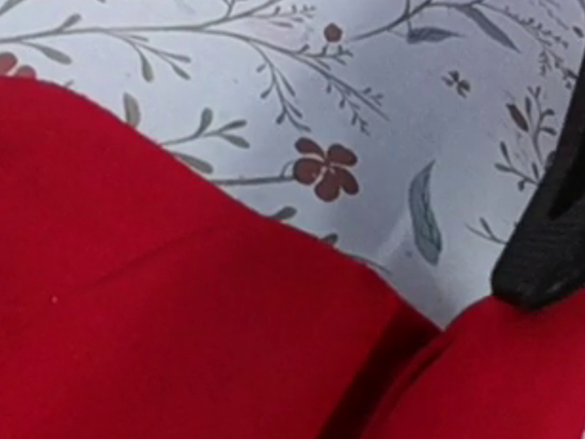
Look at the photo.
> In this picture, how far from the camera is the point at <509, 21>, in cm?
Maybe 24 centimetres.
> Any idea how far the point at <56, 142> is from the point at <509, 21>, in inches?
Around 7 inches.
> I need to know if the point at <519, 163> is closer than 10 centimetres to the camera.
No
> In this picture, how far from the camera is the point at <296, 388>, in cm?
Maybe 11 centimetres.
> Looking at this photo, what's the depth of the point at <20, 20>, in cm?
I'd estimate 13 centimetres.
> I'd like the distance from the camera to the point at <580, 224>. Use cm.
Maybe 9 centimetres.
